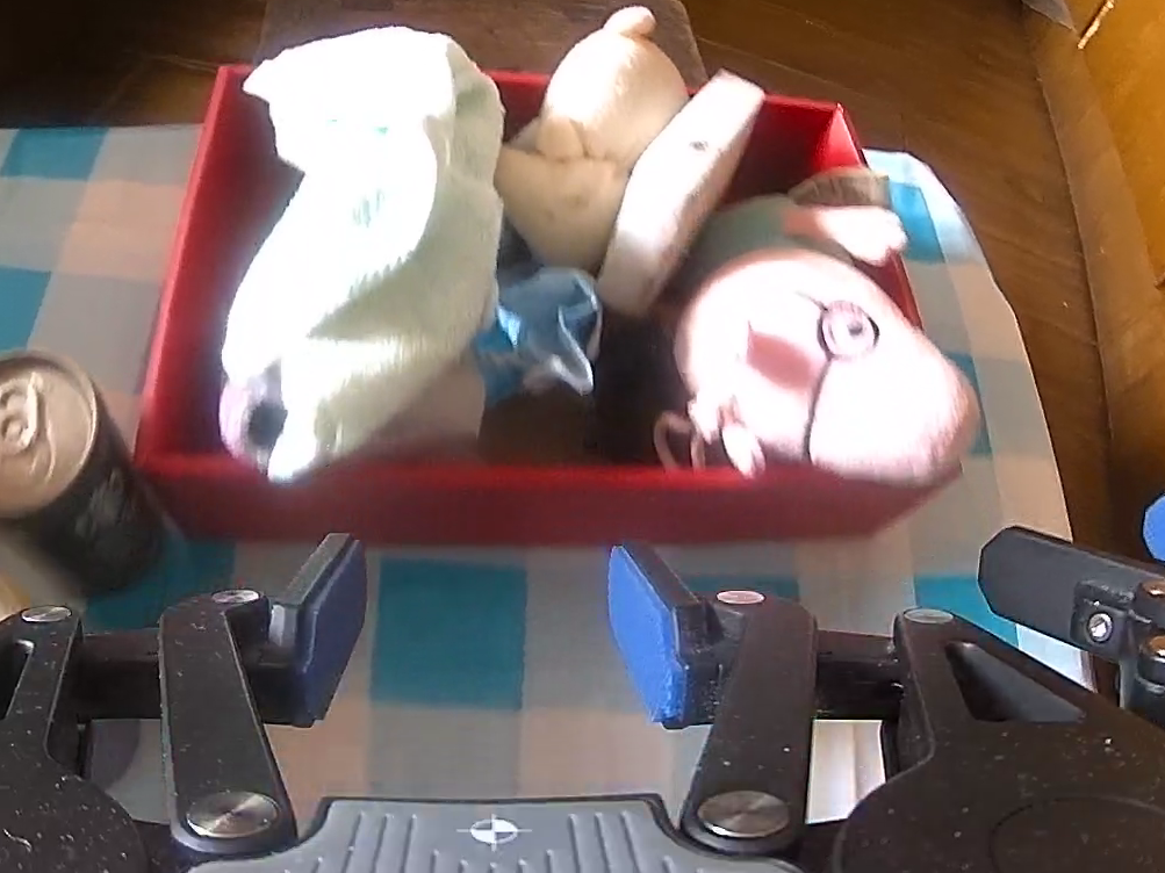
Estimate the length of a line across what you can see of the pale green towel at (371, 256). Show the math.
True span ≈ 7.1 cm
Edges: (262, 247), (493, 267)
Span in pixels = √((493 − 262)² + (267 − 247)²) = 232 px
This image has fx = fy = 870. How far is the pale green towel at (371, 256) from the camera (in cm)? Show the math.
Distance = focal length × true span / span in pixels = 870 × 7.1 / 232 = 26.6 cm
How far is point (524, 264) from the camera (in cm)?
29.8
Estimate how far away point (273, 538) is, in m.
0.31
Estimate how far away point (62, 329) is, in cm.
34.6
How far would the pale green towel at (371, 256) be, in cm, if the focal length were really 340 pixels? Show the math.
Distance = focal length × true span / span in pixels = 340 × 7.1 / 232 = 10.4 cm
